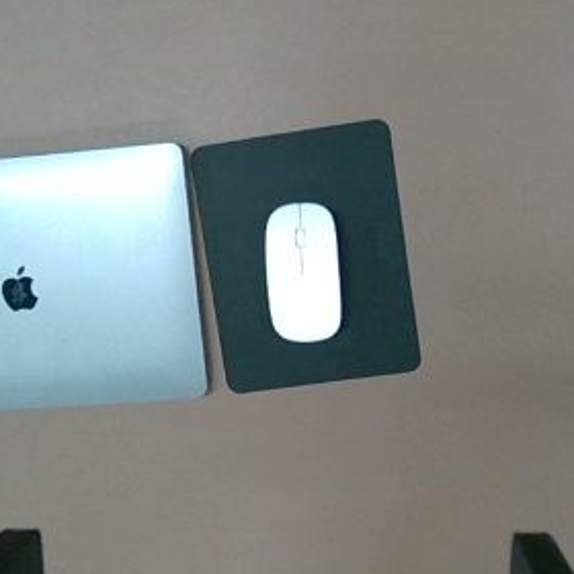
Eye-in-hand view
Query: To line the laptop up horizontally with the white mouse in the image, which way should it not slide, left or right?
Result: Left
Query: Of the laptop or the white mouse, which one would someone be wrong to call the one on the left in this photo?
Result: The white mouse
Query: Would the white mouse slide through a gap that the laptop only barely fits through?
Result: Yes
Query: Compared with the white mouse, is the laptop the object that calls for a wider grip from the robot hand?
Result: Yes
